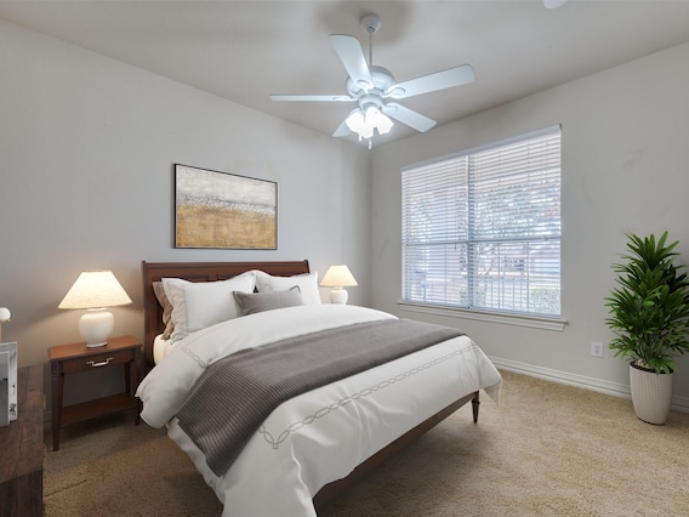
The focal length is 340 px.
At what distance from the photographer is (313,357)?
1.83 metres

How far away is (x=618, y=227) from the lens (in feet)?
9.51

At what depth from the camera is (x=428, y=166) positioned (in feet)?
14.1

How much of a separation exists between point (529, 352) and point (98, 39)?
4559mm

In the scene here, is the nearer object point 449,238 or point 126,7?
point 126,7

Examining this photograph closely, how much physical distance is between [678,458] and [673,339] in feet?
2.57

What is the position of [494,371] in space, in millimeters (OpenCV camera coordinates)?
(1059, 799, 2401)

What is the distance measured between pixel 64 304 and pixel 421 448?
8.35 feet

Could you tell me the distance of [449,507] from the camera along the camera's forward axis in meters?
1.67

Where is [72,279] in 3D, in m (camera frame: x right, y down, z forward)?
(-2.06, 0.16, 2.65)

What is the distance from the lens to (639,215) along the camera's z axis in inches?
110

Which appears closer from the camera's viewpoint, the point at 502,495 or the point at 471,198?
the point at 502,495

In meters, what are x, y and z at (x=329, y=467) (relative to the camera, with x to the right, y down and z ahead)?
(-0.06, 0.83, 1.37)

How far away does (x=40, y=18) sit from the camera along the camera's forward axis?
2385 millimetres

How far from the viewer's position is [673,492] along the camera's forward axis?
1.74 metres

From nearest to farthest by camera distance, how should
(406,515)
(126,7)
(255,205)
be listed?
(406,515)
(126,7)
(255,205)

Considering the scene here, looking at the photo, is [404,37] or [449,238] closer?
[404,37]

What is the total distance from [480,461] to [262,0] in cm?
313

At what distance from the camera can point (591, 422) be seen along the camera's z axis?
2.47 meters

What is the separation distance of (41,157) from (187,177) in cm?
100

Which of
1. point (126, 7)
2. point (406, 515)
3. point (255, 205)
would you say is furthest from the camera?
point (255, 205)

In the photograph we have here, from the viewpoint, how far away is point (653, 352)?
245cm

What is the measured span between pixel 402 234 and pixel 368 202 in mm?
740
